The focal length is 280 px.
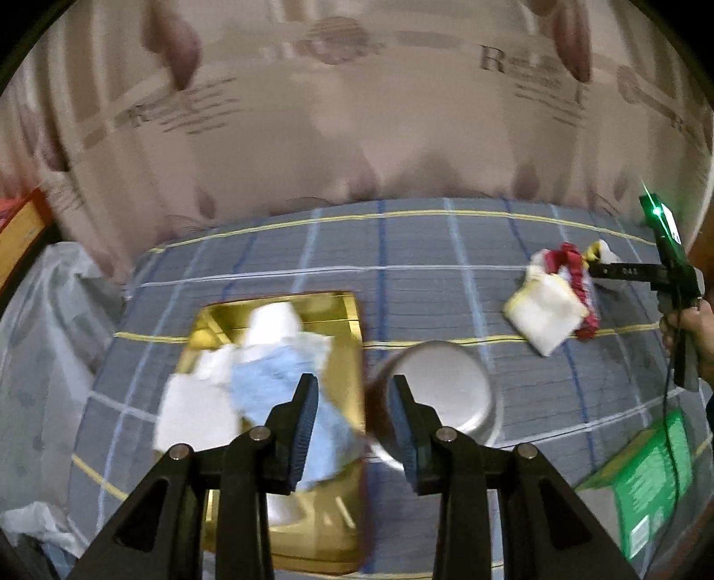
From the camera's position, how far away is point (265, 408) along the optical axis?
0.610ft

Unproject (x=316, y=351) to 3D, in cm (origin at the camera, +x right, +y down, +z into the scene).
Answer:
(-3.5, 4.3, 26.2)

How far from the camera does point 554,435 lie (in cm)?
17.8

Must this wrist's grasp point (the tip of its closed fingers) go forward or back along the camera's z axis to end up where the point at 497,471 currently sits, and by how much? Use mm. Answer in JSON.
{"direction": "back", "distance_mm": 68}

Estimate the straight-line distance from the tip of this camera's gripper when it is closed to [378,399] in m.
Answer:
0.092

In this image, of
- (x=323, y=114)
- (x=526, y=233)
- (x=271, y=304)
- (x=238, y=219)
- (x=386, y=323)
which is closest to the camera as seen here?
(x=271, y=304)

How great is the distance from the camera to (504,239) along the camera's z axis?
0.345 metres

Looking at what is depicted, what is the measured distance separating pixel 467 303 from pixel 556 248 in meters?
0.209

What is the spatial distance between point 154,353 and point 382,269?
32.2 centimetres

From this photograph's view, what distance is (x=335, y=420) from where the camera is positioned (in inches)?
7.76

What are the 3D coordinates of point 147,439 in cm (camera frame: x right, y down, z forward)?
(-22.8, 14.8, 21.5)

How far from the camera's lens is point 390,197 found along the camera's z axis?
41.1 centimetres

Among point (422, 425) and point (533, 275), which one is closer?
point (422, 425)

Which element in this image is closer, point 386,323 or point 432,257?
point 386,323

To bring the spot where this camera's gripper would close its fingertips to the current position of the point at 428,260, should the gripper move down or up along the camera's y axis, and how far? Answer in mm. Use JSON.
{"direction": "up", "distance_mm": 94}

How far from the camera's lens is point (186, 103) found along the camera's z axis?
0.260 meters

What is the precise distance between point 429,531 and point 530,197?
1.628 ft

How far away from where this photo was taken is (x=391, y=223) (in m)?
0.384

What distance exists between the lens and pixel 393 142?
0.341 m

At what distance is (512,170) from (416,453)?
1.499 ft

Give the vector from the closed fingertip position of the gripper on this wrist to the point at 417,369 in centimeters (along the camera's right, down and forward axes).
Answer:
(5.1, 1.3, 7.2)

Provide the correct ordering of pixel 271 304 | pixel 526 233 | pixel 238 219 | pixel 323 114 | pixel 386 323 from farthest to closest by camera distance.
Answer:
pixel 238 219 → pixel 526 233 → pixel 323 114 → pixel 386 323 → pixel 271 304

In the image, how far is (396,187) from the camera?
0.397 m

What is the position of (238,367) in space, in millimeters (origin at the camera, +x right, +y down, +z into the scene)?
(-85, 45, 190)

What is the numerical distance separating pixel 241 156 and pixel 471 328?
402mm

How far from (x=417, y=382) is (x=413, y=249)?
20.6cm
